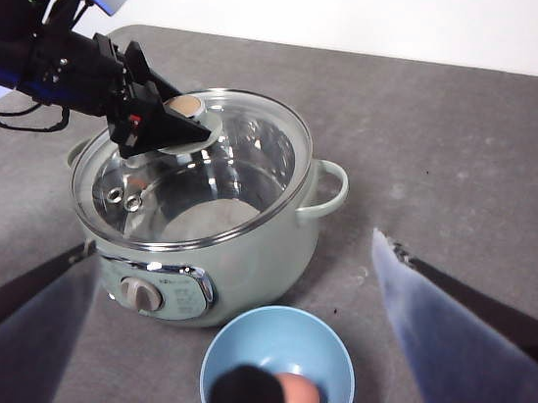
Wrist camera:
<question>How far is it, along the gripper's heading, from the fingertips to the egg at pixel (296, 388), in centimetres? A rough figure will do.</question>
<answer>16 cm</answer>
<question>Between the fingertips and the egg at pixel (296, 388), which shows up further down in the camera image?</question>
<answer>the egg at pixel (296, 388)</answer>
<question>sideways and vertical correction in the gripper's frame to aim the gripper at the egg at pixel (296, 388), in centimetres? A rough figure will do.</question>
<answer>right 5 cm; down 23 cm</answer>
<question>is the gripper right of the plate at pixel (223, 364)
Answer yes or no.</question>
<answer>yes</answer>
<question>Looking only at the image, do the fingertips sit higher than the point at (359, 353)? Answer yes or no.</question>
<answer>yes</answer>
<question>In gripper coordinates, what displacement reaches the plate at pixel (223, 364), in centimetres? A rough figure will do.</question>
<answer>left 1 cm; down 22 cm; forward 18 cm</answer>
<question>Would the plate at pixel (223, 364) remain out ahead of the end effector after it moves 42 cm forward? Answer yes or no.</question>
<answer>no</answer>
